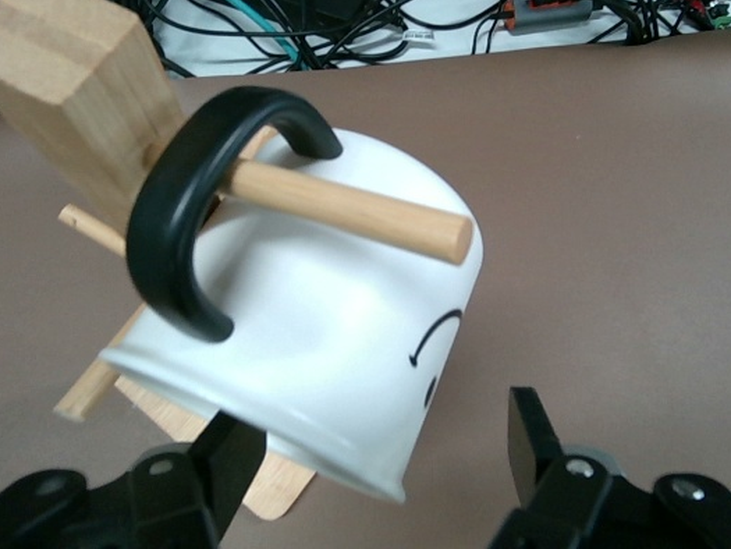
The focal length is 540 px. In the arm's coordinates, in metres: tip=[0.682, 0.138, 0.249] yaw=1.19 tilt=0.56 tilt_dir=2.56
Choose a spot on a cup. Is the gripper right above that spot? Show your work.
Cup: pixel (316, 340)
Spot straight below the gripper: (385, 424)
Offset right in the picture ≈ -0.019 m
Offset up in the picture ≈ 0.015 m
Picture right, in the arm's axes = (cos(yaw), sin(yaw)) = (cos(1.19), sin(1.19)) = (0.372, 0.928)
Picture up, in the arm's axes = (-sin(yaw), cos(yaw)) = (-0.928, 0.372)
Move = offset right × picture right + offset up × picture up = -0.019 × (0.372, 0.928) + 0.015 × (-0.928, 0.372) = (-0.021, -0.012) m
Target = tip + move = (0.682, 0.138) + (-0.021, -0.012) = (0.661, 0.126) m
Distance to move = √((-0.021)² + (-0.012)²) = 0.024 m
Lined up (within 0.02 m)? 0.024 ≥ 0.02, so no
